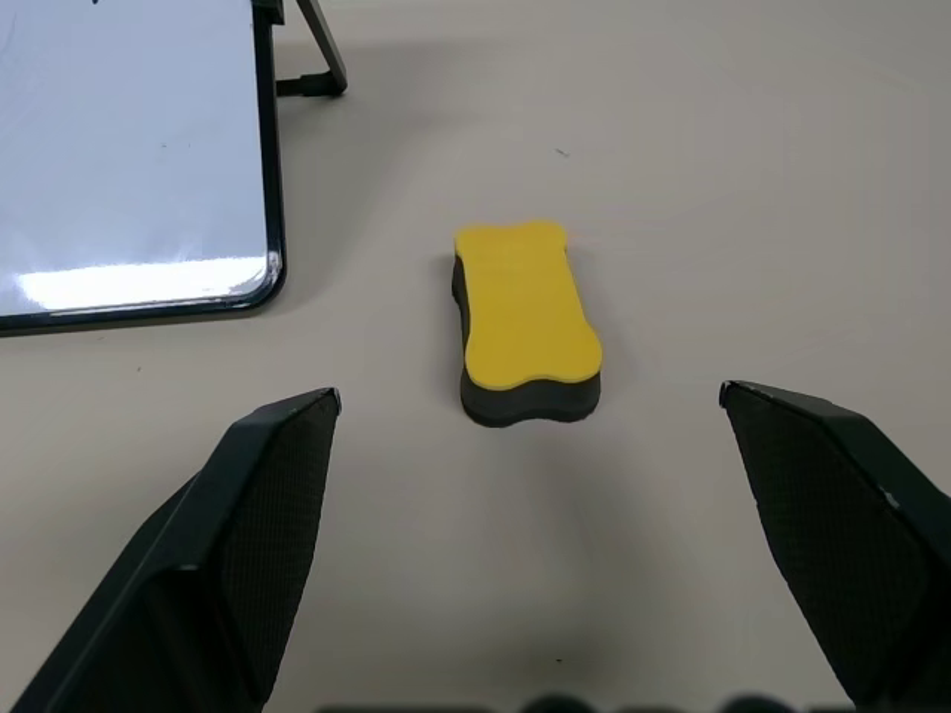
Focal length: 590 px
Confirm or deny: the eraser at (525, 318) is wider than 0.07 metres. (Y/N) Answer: N
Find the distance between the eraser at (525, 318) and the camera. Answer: 6.4 inches
